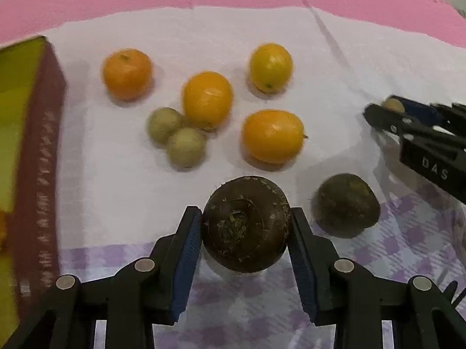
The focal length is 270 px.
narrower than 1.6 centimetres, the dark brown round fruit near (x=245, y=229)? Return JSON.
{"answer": false}
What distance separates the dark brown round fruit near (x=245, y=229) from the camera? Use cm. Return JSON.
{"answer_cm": 10.2}
